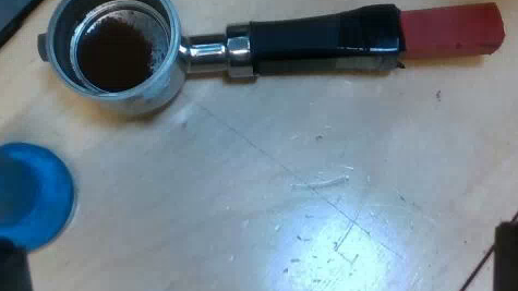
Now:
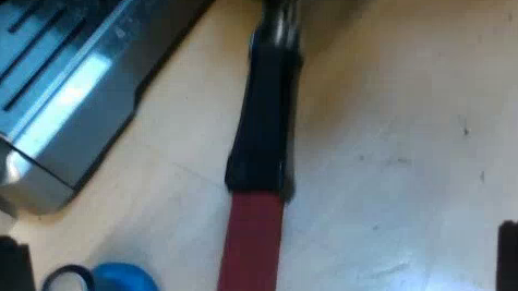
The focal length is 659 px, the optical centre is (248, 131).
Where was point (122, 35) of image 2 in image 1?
out of view
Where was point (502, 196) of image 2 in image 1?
[456, 119]
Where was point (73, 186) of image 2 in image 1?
out of view
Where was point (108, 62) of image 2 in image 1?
out of view
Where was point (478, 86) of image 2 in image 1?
out of view
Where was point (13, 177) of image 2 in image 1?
out of view
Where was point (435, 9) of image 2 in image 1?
out of view
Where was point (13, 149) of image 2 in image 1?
out of view
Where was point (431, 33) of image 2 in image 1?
out of view
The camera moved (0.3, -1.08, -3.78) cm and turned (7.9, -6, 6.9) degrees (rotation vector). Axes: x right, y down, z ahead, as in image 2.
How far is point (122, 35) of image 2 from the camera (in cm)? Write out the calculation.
Same point in image 1: out of view, so can't triangulate
Estimated depth ~ 35.9 cm
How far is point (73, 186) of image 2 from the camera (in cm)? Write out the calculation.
Same point in image 1: out of view, so can't triangulate
Estimated depth ~ 37.7 cm
